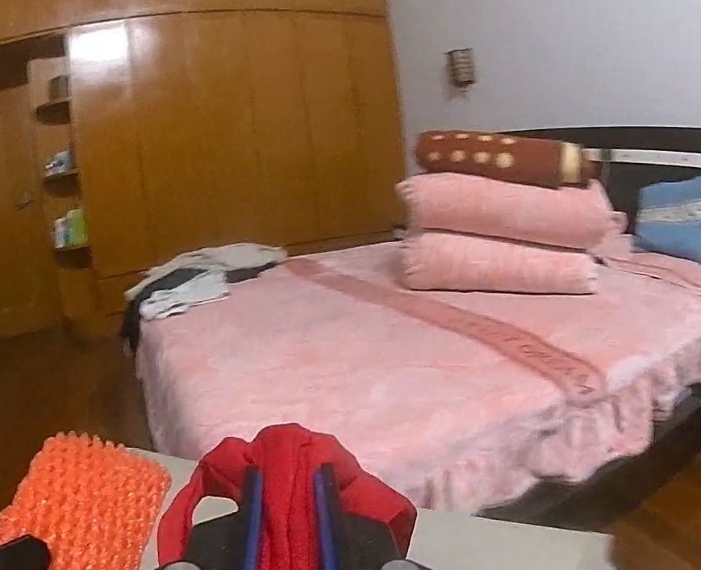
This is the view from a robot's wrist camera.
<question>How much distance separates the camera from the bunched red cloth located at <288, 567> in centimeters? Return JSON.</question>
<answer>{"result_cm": 9}</answer>
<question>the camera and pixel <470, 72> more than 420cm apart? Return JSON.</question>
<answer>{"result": false}</answer>
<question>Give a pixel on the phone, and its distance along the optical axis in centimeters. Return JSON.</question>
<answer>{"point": null, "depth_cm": null}</answer>
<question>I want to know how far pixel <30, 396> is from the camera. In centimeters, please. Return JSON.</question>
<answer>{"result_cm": 206}</answer>
